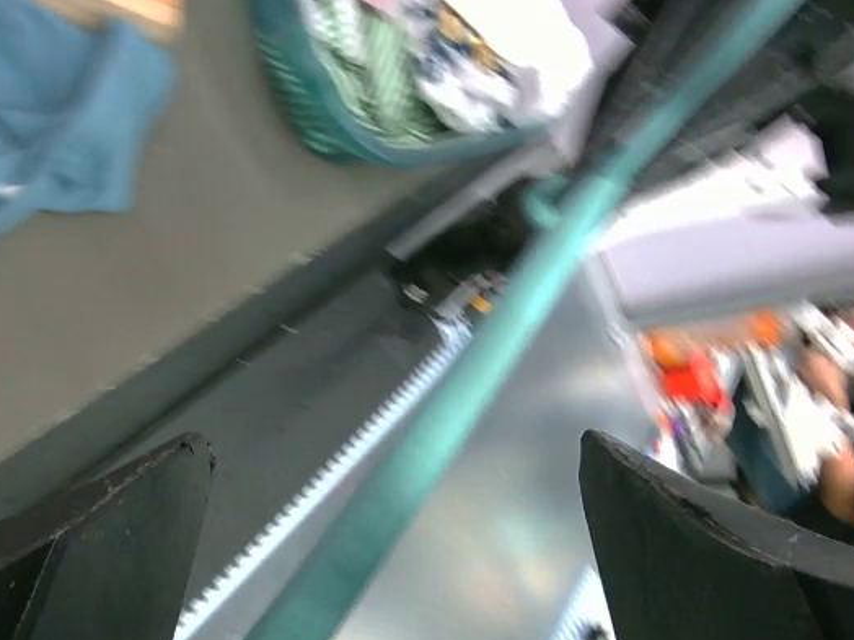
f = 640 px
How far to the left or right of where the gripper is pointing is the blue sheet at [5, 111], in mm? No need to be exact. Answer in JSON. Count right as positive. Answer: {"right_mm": -237}
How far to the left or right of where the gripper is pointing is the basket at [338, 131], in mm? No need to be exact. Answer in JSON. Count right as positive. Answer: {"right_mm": -45}
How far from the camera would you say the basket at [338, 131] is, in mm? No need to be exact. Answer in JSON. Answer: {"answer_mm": 509}
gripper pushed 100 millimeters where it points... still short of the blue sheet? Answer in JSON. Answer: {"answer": true}
